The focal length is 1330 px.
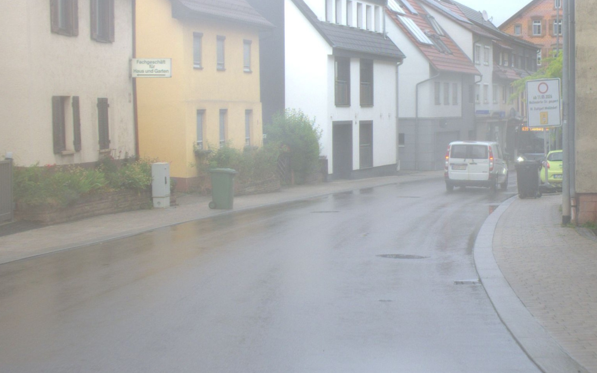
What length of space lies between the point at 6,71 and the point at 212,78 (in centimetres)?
1469

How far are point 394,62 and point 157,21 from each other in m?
24.9

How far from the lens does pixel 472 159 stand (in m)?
47.9

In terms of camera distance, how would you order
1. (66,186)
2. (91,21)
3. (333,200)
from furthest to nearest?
1. (333,200)
2. (91,21)
3. (66,186)

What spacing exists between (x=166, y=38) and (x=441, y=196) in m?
11.1

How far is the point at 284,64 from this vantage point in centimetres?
5689

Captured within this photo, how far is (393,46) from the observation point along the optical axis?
64.2m

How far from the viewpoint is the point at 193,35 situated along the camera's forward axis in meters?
41.1

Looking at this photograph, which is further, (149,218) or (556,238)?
(149,218)

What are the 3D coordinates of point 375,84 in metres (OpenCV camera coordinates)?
(3.62, -4.75, 62.10)

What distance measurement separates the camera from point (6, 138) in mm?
28388

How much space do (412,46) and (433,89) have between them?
8.78ft

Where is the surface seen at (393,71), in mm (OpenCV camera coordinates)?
(4561, -5511, 64135)

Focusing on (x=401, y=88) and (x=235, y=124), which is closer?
(x=235, y=124)

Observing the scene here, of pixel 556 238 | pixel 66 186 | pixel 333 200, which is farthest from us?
pixel 333 200

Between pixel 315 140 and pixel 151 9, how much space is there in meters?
12.7

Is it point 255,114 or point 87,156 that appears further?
point 255,114

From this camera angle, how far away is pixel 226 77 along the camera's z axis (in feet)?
144

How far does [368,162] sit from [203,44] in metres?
19.9

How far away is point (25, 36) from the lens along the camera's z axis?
92.6 ft

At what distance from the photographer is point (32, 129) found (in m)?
28.3

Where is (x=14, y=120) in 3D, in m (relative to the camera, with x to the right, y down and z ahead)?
(-6.01, -1.39, 28.34)

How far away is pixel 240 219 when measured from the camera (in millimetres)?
34843
